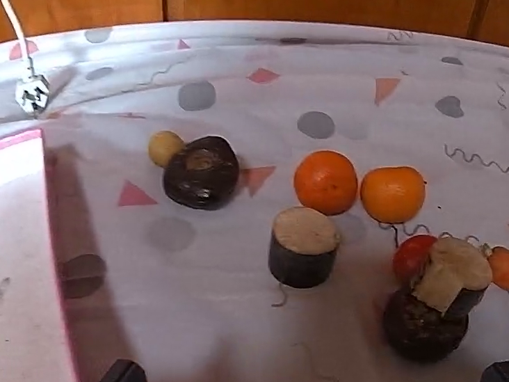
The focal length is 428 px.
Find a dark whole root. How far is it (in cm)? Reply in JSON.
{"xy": [200, 170], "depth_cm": 24.8}
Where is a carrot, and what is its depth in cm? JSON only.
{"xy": [507, 265], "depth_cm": 23.9}
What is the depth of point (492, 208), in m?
0.297
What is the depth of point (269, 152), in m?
0.307
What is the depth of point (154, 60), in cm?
39.1
